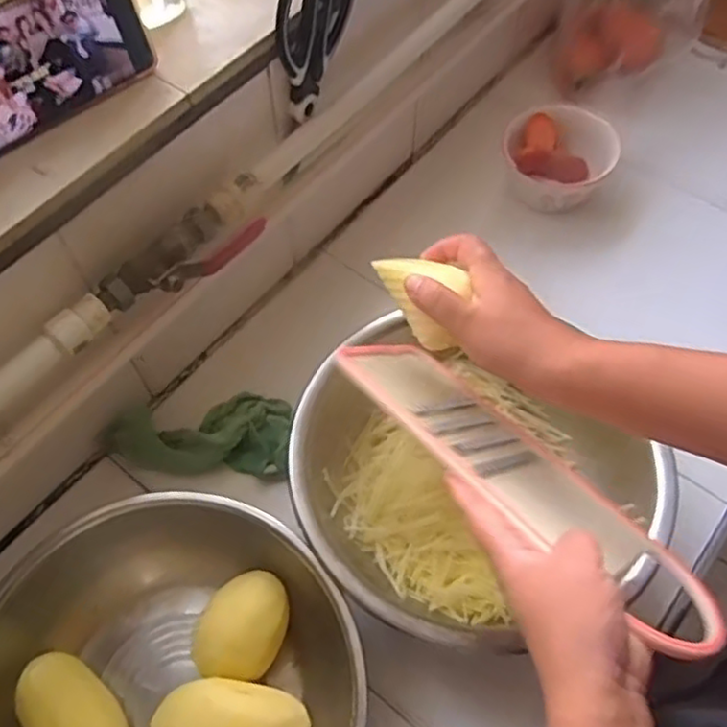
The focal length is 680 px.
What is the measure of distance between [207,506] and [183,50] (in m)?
0.330

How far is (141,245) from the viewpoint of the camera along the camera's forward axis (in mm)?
494

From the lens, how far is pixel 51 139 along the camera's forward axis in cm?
43.7

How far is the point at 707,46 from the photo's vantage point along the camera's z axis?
866 millimetres

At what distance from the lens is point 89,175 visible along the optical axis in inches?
16.87

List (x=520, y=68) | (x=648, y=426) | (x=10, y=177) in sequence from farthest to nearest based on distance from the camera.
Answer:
1. (x=520, y=68)
2. (x=10, y=177)
3. (x=648, y=426)

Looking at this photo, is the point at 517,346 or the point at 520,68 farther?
the point at 520,68

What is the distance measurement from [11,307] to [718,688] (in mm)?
488

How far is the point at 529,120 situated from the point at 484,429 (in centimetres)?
42.0

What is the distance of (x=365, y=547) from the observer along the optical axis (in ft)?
1.764

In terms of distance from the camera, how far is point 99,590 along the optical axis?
0.507 meters

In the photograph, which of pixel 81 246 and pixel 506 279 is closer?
pixel 506 279

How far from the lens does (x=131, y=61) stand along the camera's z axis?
0.461m

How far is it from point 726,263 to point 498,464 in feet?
1.497

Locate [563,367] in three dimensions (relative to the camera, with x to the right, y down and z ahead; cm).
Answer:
(11.0, 0.3, 38.3)

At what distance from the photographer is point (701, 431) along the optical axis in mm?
360

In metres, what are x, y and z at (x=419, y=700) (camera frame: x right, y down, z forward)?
(0.041, 0.249, 0.492)

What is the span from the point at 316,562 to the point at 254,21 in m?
0.393

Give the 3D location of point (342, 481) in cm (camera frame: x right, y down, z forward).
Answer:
(-1.8, 10.1, 56.7)

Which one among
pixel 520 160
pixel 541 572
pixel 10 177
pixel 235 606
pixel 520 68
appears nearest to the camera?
pixel 541 572

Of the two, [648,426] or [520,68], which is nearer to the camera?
[648,426]

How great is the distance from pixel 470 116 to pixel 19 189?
1.827 ft

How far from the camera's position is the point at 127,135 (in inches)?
17.45
